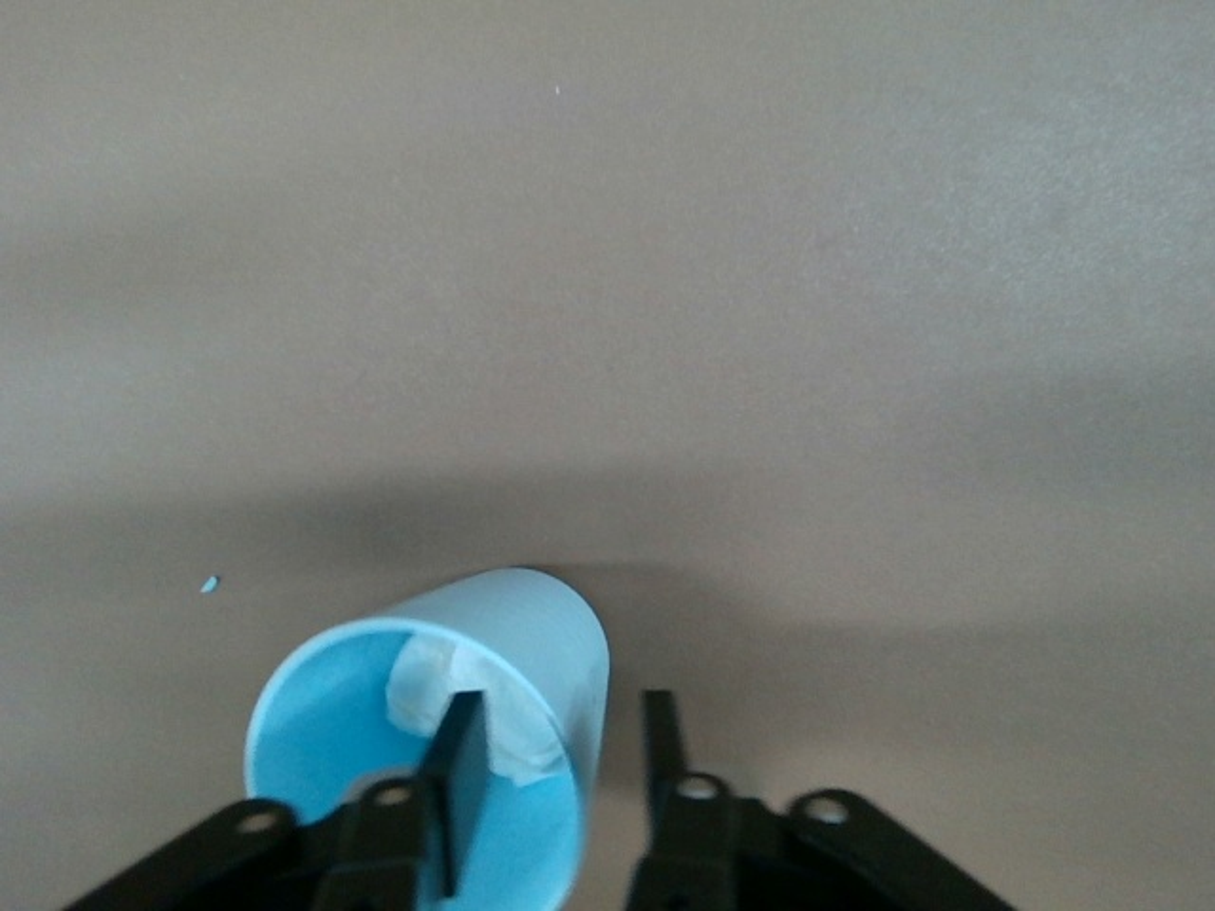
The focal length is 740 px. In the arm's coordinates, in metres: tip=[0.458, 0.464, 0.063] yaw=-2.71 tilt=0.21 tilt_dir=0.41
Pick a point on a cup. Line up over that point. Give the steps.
Cup: pixel (323, 735)
Going straight down, the gripper lands at: (586, 684)
Offset right in the picture ≈ -0.057 m
Offset up in the picture ≈ -0.006 m
Picture right, in the arm's axes = (cos(yaw), sin(yaw)) = (cos(-2.71), sin(-2.71)) = (-0.908, -0.418)
Picture up, in the arm's axes = (-sin(yaw), cos(yaw)) = (0.418, -0.908)
Move = offset right * picture right + offset up * picture up = -0.057 * (-0.908, -0.418) + (-0.006) * (0.418, -0.908) = (0.049, 0.029) m
Target = tip + move = (0.458, 0.464) + (0.049, 0.029) = (0.507, 0.493) m
Distance to move = sqrt(0.049^2 + 0.029^2) = 0.057 m
Lined up before moving (within 0.02 m)? 0.057 >= 0.02, so no
